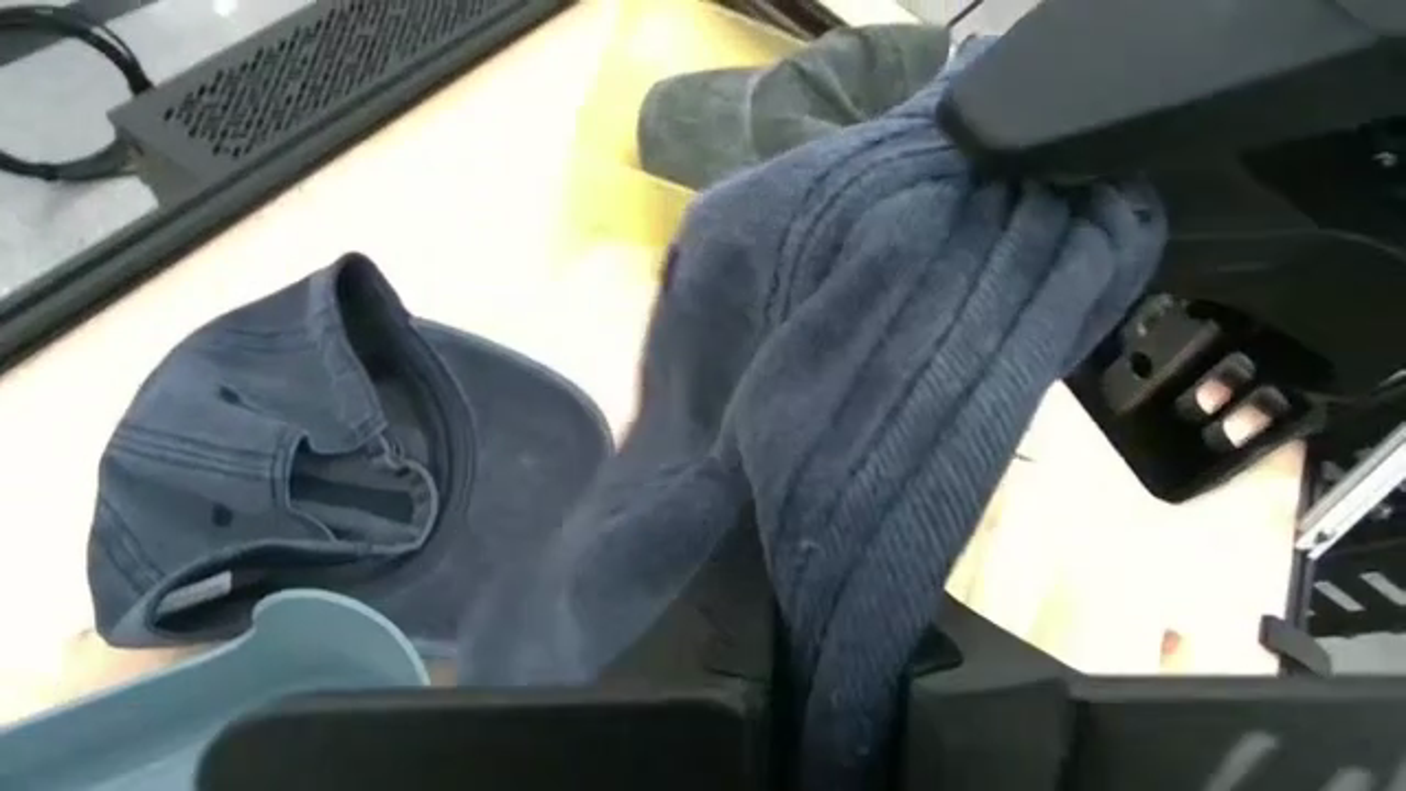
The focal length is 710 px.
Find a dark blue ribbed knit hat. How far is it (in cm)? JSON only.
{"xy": [882, 376], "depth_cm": 7.8}
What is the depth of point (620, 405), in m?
0.436
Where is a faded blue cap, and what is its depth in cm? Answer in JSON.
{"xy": [330, 460], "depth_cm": 34.9}
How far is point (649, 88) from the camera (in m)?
0.503
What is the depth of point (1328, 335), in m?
0.107
